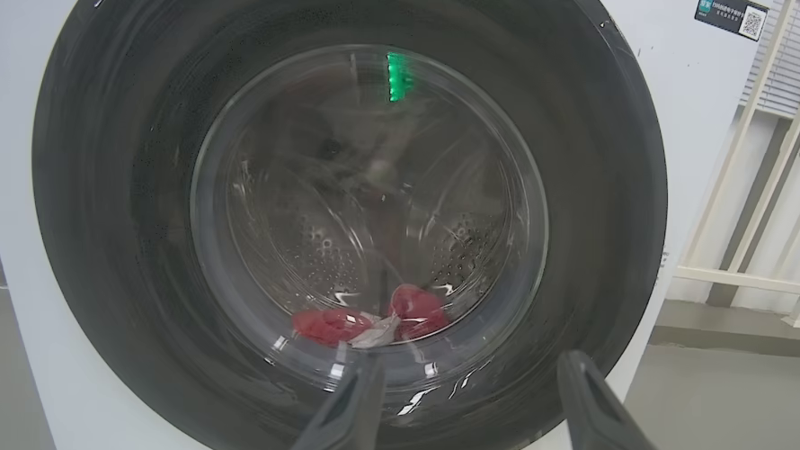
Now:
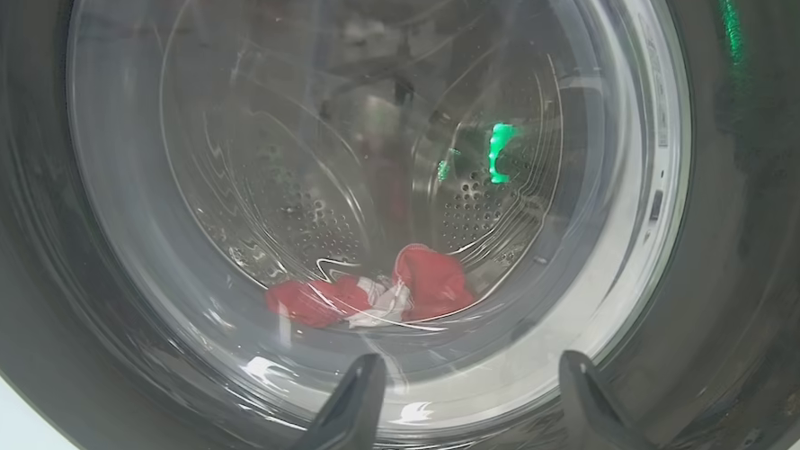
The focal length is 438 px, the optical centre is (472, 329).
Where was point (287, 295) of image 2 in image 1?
[307, 321]
